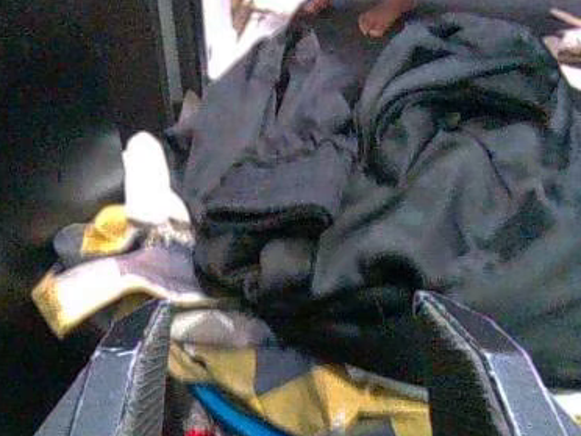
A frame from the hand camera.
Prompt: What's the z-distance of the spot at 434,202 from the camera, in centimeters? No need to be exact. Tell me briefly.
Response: About 30 cm.

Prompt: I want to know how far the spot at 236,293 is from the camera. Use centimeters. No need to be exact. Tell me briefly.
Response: Roughly 33 cm.

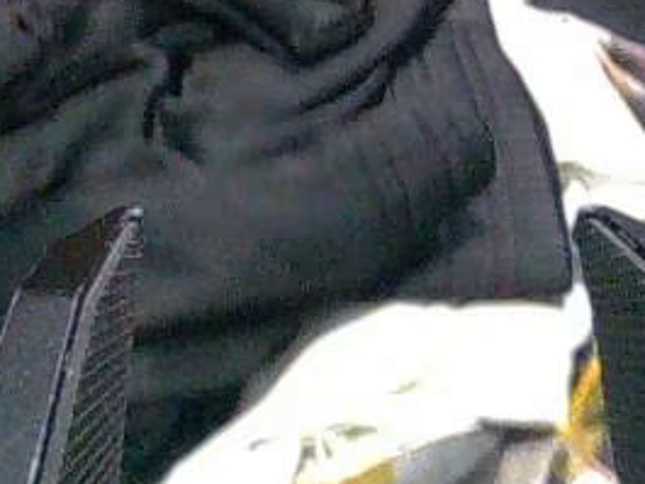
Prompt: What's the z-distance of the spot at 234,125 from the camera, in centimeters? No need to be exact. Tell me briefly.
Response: About 26 cm.

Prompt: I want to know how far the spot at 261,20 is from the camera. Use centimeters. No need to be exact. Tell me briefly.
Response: Roughly 29 cm.

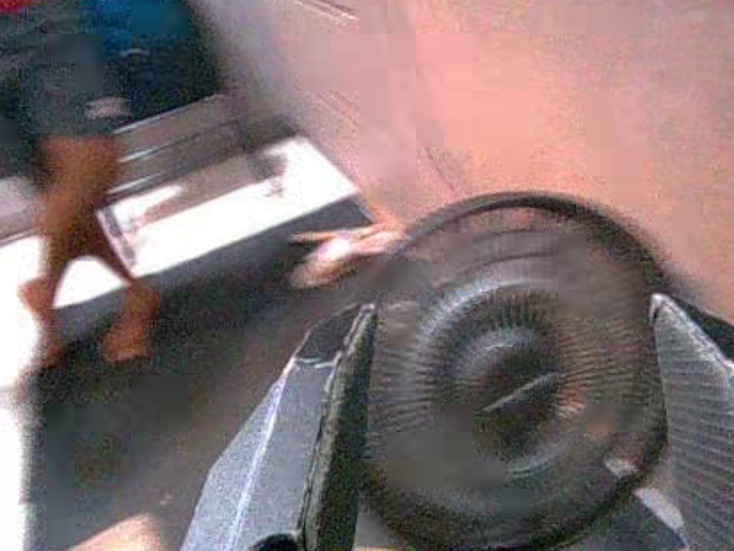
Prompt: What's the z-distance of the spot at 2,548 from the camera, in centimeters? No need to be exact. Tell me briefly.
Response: About 116 cm.

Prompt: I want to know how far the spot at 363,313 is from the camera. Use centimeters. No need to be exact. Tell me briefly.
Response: Roughly 10 cm.

